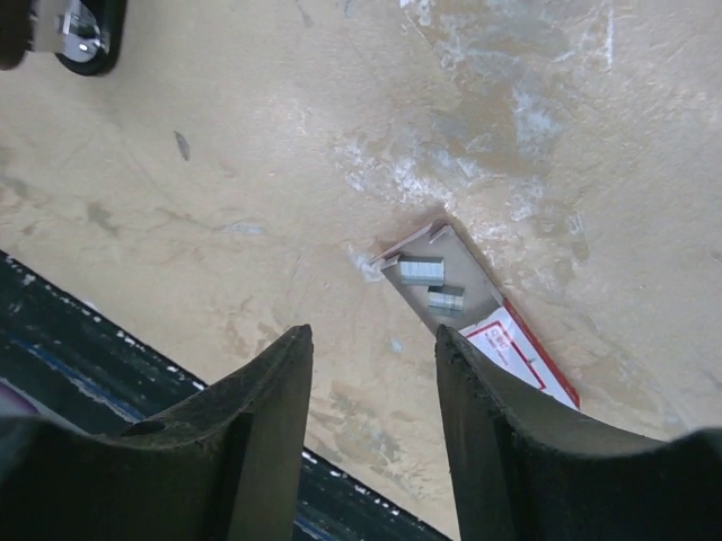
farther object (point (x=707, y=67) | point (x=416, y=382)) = point (x=416, y=382)
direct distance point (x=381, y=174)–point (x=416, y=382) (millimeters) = 118
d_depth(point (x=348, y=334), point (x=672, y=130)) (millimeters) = 88
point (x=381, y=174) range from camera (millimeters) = 225
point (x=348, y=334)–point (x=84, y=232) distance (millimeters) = 171
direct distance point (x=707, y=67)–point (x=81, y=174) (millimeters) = 301
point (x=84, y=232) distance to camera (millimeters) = 297
